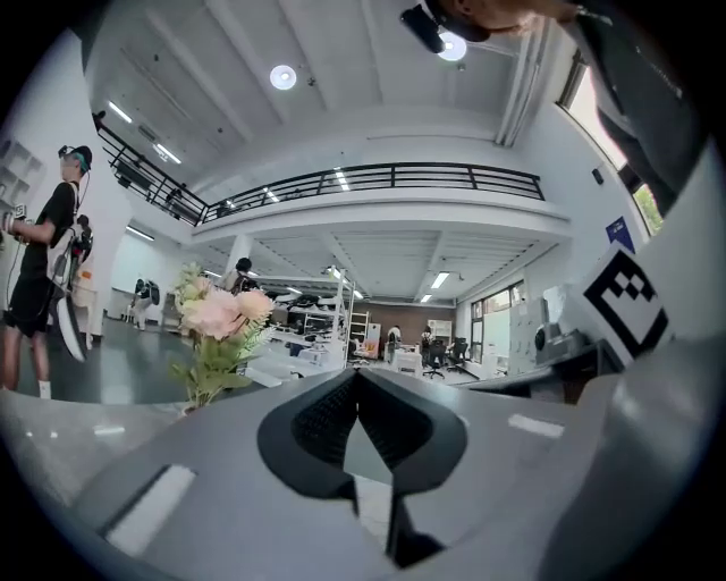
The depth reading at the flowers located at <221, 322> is 0.19 m.
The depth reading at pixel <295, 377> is 1.64 m.
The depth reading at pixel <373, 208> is 2.16 m.
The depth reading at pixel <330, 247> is 3.27 m.
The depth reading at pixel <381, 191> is 2.12 m.
